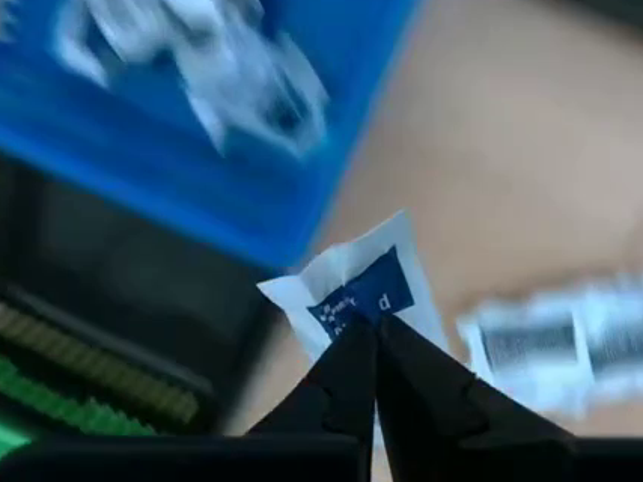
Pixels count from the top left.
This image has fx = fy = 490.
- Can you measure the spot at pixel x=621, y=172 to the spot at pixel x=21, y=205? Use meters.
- 0.245 m
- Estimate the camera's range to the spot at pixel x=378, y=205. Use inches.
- 7.6 in
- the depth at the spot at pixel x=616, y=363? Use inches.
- 7.8 in
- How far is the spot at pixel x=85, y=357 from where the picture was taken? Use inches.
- 8.8 in
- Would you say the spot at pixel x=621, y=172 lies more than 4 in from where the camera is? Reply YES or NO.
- YES
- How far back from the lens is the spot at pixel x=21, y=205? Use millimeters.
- 215 mm
